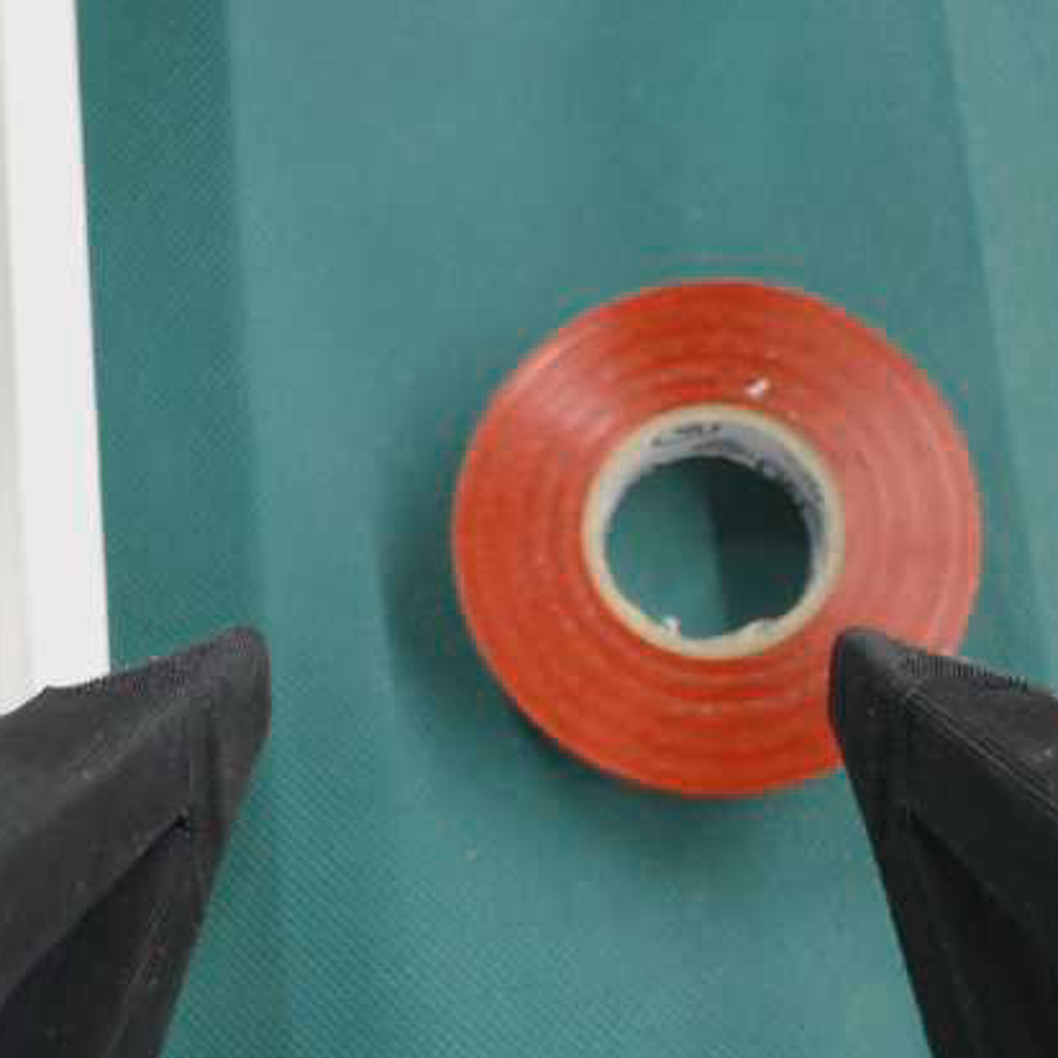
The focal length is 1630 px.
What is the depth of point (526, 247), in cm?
25.7
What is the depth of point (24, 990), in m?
0.133
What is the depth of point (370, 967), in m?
0.237
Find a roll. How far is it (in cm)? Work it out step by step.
Position in the image: (754, 372)
Edge pixels: (528, 715), (894, 349)
Size in pixels = sqrt((894 - 528)^2 + (715 - 349)^2) = 518 px
True size: about 7.3 cm
Depth = focal length * true size / size in pixels = 1630 * 7.3 / 518 = 23.0 cm
